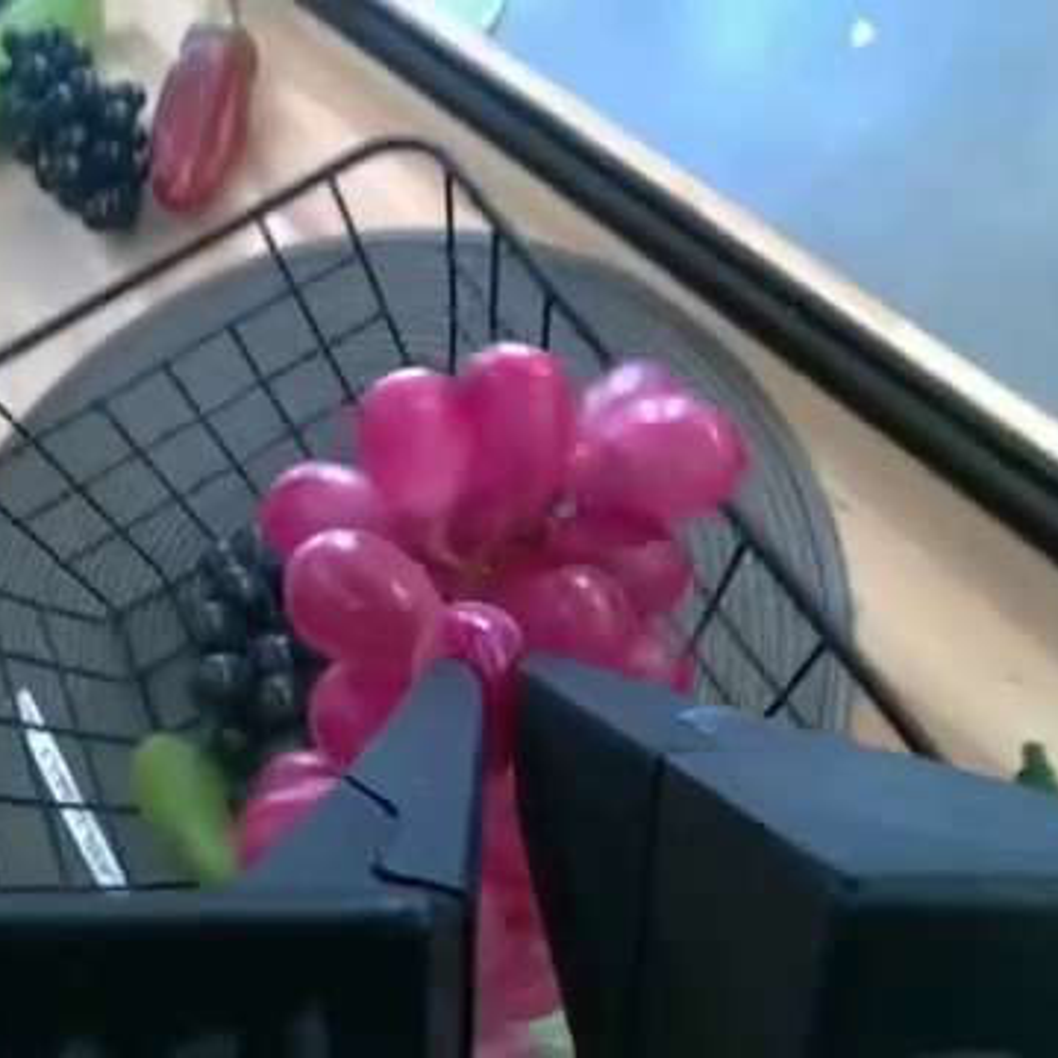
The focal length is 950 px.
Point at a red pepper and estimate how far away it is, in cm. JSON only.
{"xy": [201, 116], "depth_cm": 48.0}
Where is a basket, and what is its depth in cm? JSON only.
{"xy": [24, 501], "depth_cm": 42.3}
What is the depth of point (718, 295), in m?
0.390
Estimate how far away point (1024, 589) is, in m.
0.320
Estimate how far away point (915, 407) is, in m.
0.345
